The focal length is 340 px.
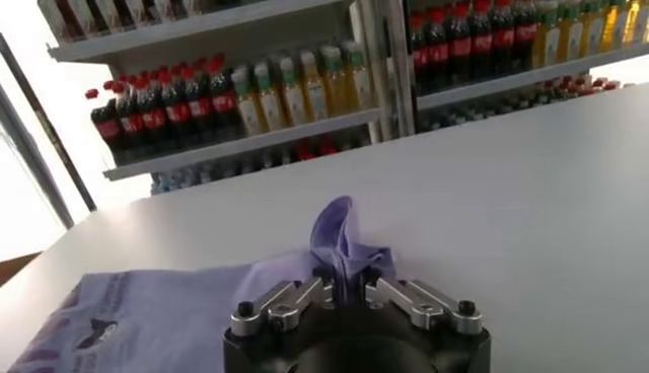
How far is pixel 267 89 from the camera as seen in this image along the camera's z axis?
1.021m

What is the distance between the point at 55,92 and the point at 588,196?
1950 millimetres

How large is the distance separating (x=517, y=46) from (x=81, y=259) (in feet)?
4.108

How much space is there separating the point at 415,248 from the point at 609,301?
0.457 ft

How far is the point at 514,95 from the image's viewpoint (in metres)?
1.344

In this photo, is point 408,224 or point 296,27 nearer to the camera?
point 408,224

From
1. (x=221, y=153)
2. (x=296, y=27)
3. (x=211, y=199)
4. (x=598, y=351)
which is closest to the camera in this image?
(x=598, y=351)

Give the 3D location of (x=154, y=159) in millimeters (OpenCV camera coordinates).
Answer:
(-529, -100, 1038)

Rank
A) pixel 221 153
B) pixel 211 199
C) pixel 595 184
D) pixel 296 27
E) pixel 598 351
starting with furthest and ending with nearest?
pixel 296 27
pixel 221 153
pixel 211 199
pixel 595 184
pixel 598 351

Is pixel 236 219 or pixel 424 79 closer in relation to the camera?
pixel 236 219

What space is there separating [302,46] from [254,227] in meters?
1.070

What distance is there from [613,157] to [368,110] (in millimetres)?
731

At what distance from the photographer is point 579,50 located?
3.541 feet

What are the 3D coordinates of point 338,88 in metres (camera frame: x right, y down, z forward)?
(0.043, -0.322, 1.046)

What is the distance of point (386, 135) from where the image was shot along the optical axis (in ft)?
3.581

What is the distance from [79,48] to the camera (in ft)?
3.044

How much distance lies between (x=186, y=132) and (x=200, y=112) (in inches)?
3.21

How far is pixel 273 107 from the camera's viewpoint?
103.8 centimetres

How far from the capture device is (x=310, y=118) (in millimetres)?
1075

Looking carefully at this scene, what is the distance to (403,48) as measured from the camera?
90.3cm

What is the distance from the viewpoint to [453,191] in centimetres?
38.3

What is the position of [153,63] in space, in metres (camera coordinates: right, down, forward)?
(-0.647, -0.486, 1.257)

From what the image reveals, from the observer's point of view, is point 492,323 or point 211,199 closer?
point 492,323
